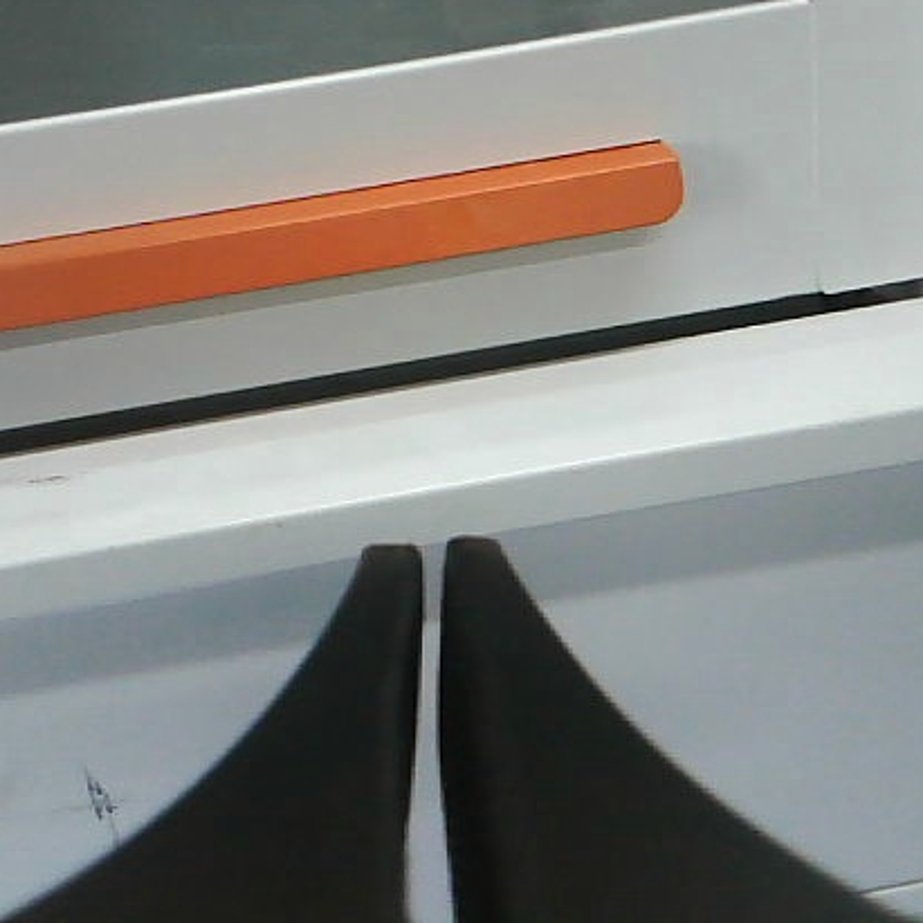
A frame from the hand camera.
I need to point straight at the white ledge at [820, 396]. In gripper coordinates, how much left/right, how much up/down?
Right 0.131 meters and down 0.075 meters.
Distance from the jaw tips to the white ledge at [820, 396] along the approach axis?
Around 0.234 meters.
